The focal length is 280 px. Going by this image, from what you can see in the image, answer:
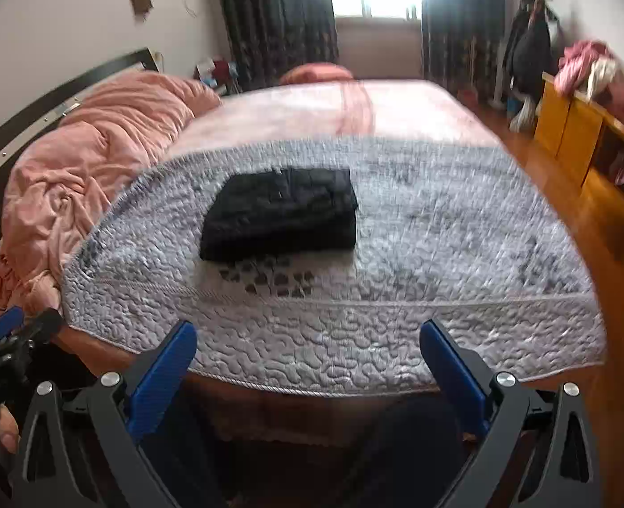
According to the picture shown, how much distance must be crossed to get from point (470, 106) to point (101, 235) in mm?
3299

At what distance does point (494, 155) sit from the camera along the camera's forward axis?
0.704 metres

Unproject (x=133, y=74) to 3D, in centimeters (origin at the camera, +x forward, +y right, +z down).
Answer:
(95.8, -92.1, -92.1)

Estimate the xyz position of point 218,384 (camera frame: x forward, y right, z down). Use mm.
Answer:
(379, -147, 207)

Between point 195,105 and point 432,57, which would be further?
point 432,57

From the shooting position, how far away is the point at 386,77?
2701mm

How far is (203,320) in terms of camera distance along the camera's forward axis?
18.02 inches

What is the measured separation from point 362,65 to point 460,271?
3.121 meters

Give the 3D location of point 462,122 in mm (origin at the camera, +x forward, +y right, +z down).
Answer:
(891, 614, -525)

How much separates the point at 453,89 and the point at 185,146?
314.7 centimetres

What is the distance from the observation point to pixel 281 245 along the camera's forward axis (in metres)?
0.499

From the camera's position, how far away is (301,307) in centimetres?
45.1

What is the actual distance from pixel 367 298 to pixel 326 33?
3.105m

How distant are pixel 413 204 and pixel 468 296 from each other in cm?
25.5

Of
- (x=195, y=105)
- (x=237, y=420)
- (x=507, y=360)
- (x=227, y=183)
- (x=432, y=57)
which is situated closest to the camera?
(x=507, y=360)

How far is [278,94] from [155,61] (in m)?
1.211

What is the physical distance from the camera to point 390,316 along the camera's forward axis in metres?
0.418

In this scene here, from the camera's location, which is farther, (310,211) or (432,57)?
(432,57)

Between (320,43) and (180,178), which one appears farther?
(320,43)

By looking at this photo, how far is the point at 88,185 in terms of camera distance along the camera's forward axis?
59.5cm

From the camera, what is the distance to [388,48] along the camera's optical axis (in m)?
2.412

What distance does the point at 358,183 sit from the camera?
65.8 centimetres

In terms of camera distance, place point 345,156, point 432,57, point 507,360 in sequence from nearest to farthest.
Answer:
point 507,360
point 345,156
point 432,57
